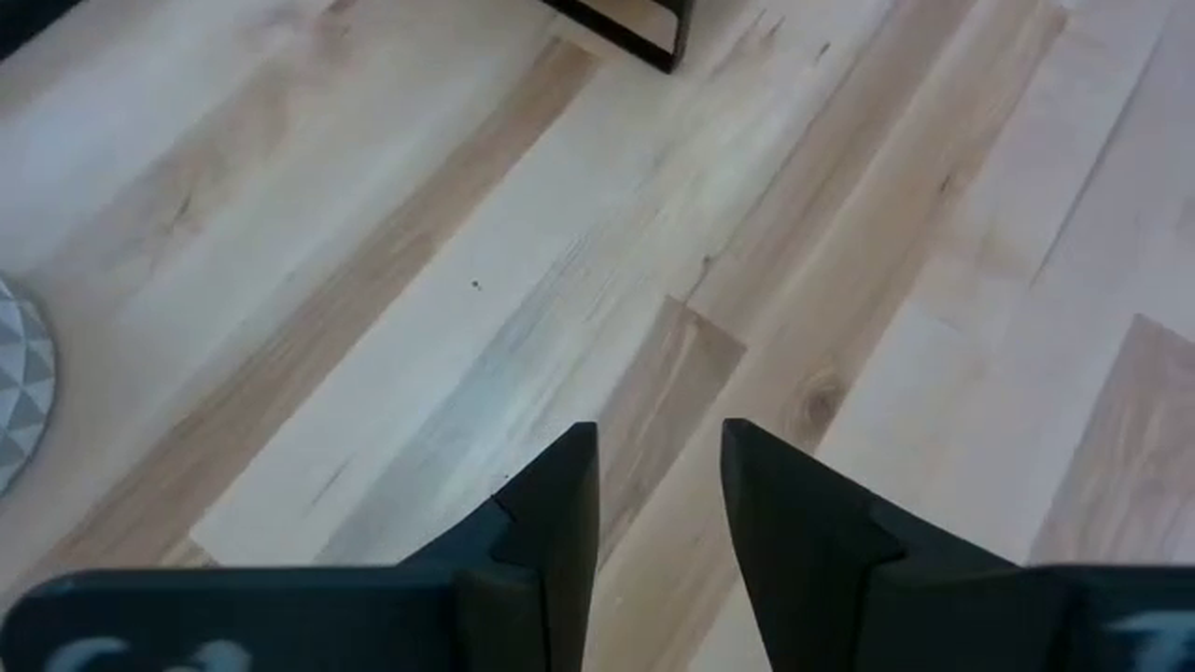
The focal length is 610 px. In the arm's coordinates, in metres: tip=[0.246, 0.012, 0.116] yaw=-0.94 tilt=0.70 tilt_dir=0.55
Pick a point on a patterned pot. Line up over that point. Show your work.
Patterned pot: at (27, 346)
Spot straight below the gripper: (608, 508)
Error right in the picture ≈ -0.217 m
Error up in the picture ≈ 0.056 m
Picture right, in the arm's axes = (cos(yaw), sin(yaw)) = (cos(-0.94), sin(-0.94)) = (0.590, -0.808)
Picture up, in the arm's axes = (-sin(yaw), cos(yaw)) = (0.808, 0.590)
Move = error right × picture right + error up × picture up = -0.217 × (0.590, -0.808) + 0.056 × (0.808, 0.590) = (-0.083, 0.208) m
Goal = tip + move = (0.246, 0.012) + (-0.083, 0.208) = (0.163, 0.220) m
Length of the move = √((-0.083)² + 0.208²) = 0.224 m
Already lined up (within 0.02 m)? 0.224 ≥ 0.02, so no
